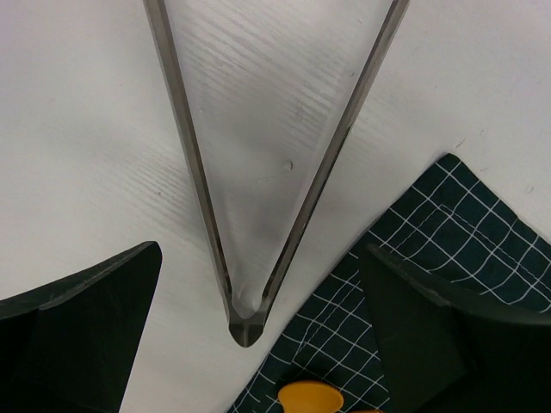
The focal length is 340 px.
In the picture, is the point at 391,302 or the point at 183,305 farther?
the point at 183,305

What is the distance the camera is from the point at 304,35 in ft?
0.519

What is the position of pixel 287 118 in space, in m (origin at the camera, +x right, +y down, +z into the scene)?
(0.008, -0.047, 0.171)

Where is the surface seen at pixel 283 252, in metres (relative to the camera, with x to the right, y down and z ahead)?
(0.007, 0.024, 0.196)

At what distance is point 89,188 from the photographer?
0.182m

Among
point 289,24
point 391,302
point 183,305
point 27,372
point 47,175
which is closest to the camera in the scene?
point 27,372

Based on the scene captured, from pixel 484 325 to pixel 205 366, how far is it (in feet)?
0.652

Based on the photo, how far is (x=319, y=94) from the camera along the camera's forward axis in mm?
167

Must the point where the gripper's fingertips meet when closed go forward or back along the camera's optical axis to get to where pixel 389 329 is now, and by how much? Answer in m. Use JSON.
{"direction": "back", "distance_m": 0.037}

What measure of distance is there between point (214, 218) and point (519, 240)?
0.561ft

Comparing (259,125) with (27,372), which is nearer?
(27,372)

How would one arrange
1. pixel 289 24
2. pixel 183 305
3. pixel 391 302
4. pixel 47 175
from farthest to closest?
1. pixel 183 305
2. pixel 47 175
3. pixel 289 24
4. pixel 391 302

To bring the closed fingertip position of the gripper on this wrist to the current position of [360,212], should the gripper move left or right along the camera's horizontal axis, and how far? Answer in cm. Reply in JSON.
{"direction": "right", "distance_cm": 5.5}

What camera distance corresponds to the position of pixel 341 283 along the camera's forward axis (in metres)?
0.202

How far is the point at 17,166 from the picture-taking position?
0.178 m

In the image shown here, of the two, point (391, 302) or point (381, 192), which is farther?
point (381, 192)

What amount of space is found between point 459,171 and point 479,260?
5.3 cm

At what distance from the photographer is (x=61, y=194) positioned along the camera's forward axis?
0.183 metres

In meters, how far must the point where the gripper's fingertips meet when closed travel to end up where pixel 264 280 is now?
0.058

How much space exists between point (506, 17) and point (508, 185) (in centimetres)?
8.4

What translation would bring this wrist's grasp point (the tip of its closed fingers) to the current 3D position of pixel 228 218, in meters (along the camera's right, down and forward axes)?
(-0.019, -0.013, 0.039)

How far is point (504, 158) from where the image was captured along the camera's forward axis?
0.584ft

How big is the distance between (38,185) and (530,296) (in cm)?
28.5

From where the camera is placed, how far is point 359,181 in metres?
0.182

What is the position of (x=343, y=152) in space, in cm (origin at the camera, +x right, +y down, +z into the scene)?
(3.7, -3.1, 17.7)

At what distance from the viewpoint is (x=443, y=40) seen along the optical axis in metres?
0.159
